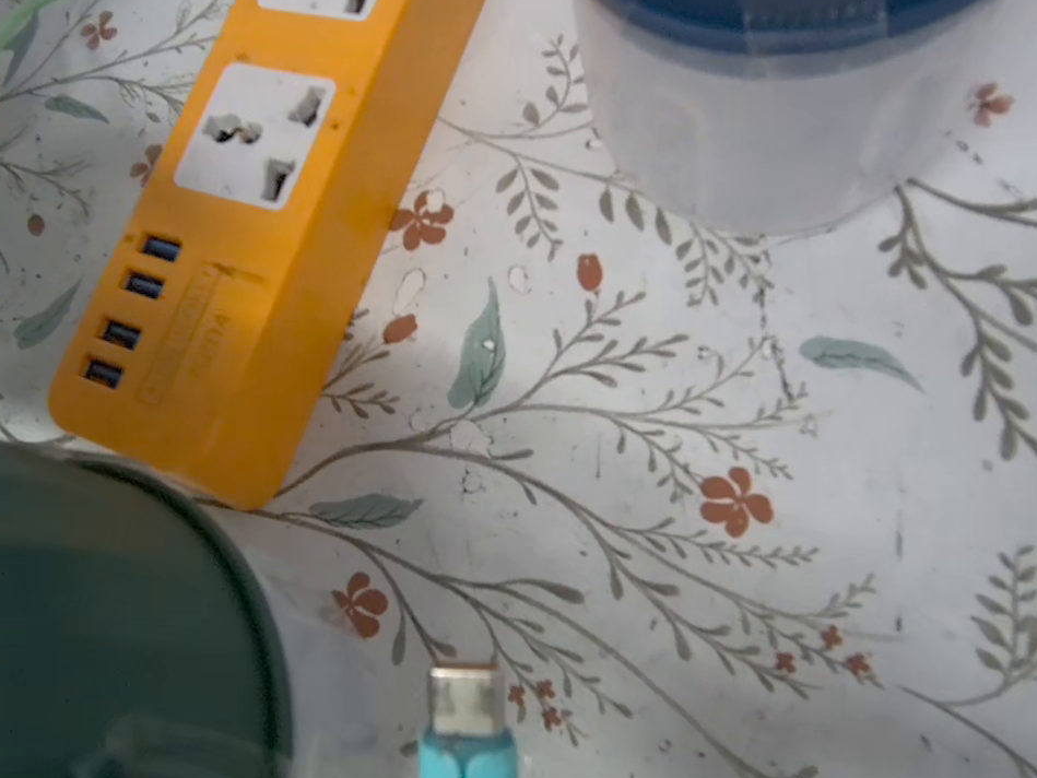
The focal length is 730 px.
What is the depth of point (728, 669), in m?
0.150
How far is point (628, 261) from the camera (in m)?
0.178
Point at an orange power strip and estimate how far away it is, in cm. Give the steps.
Position in the image: (200, 354)
Opposite edges: (184, 113), (394, 209)
Apparent size = √((394 - 184)² + (209 - 113)²) = 231 px
True size ≈ 5.6 cm
Distance = focal length × true size / apparent size = 730 × 5.6 / 231 = 17.7 cm
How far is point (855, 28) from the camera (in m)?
0.109
